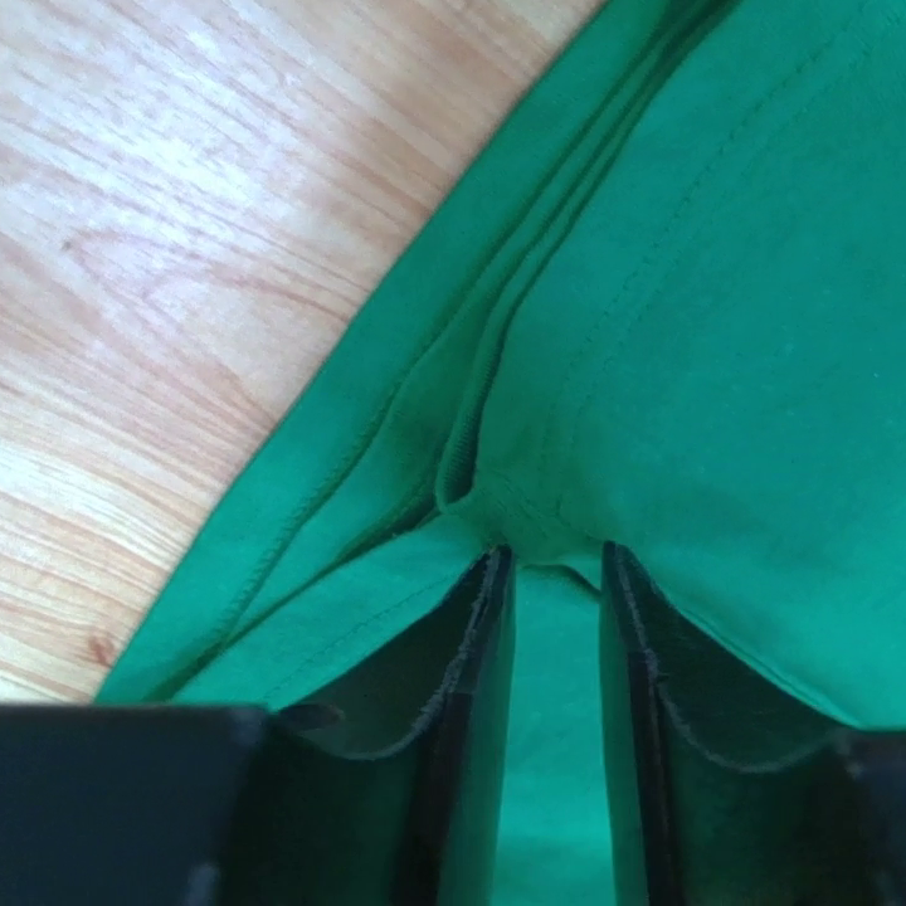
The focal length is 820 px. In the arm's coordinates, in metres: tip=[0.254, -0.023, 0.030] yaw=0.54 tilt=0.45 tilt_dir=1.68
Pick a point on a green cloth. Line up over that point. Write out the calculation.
Green cloth: pixel (787, 331)
Spot straight below the gripper: (538, 510)
Error right in the image ≈ 0.050 m
Error up in the image ≈ 0.035 m
Image right, in the arm's axes = (cos(yaw), sin(yaw)) = (cos(0.54), sin(0.54)) = (0.858, 0.514)
Image up, in the arm's axes = (-sin(yaw), cos(yaw)) = (-0.514, 0.858)
Move = error right × image right + error up × image up = 0.050 × (0.858, 0.514) + 0.035 × (-0.514, 0.858) = (0.025, 0.056) m
New position = tip + move = (0.254, -0.023) + (0.025, 0.056) = (0.279, 0.033) m
Length of the move = √(0.025² + 0.056²) = 0.061 m
Already lined up (within 0.02 m)? 0.061 ≥ 0.02, so no
